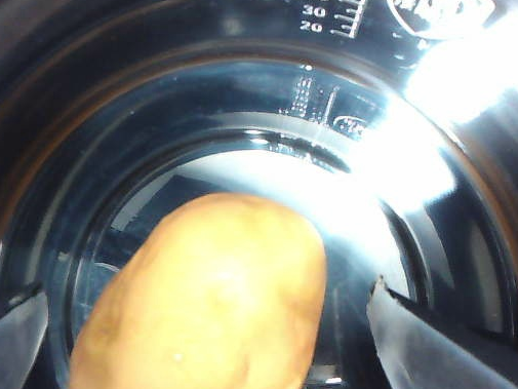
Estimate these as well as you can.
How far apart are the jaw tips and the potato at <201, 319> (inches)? 1.2
